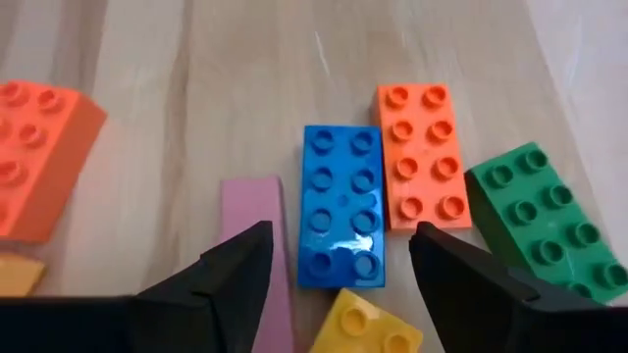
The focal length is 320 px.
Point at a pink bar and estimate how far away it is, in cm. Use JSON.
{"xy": [251, 196], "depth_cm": 12.8}
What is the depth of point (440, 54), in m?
0.168
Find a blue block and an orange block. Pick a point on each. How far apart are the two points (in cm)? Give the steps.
Blue block: pixel (340, 236), depth ~ 11.8 cm
Orange block: pixel (51, 118), depth ~ 13.1 cm
Difference in the image plane ~ 12.8 cm
Depth difference = 13.1 - 11.8 = 1.3 cm
Distance = sqrt(difference in the image plane**2 + depth difference**2) = sqrt(12.8**2 + 1.3**2) = 12.9 cm
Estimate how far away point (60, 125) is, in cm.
13.0
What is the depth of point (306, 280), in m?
0.114
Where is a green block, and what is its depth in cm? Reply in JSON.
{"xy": [537, 229], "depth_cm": 12.0}
